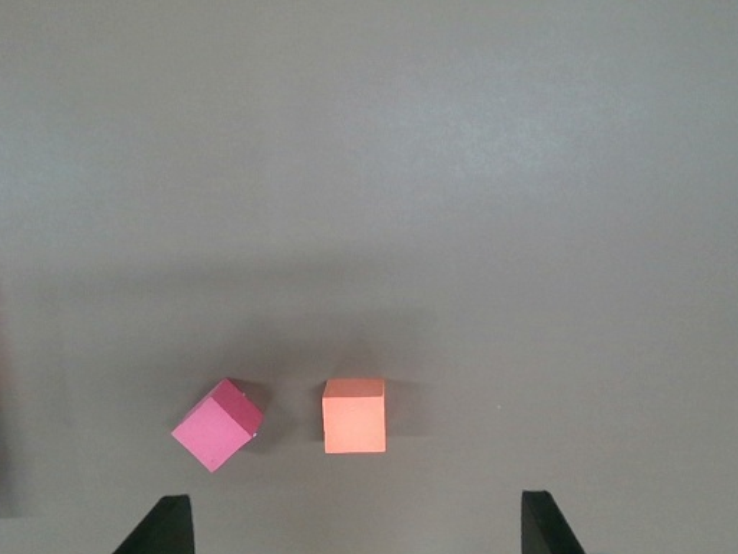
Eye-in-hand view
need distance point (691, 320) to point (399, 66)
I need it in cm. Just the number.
40.9
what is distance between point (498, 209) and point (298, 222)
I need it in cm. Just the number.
20.7
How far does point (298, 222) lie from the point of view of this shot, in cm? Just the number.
58.4
